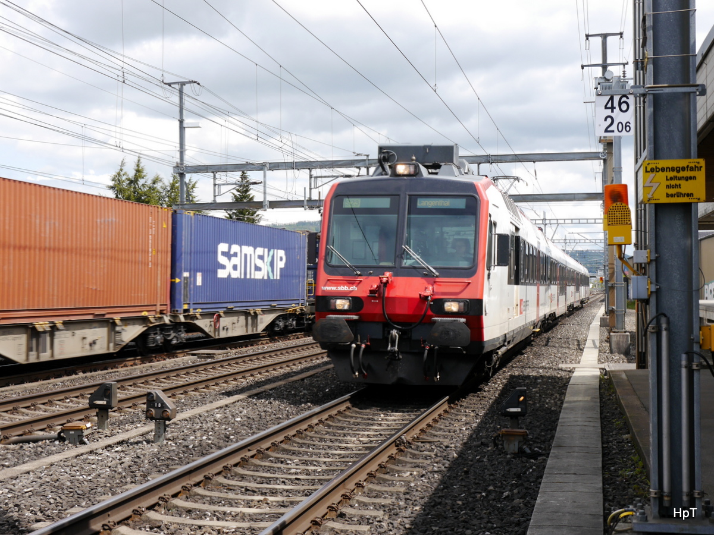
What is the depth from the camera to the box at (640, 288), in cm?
760.0
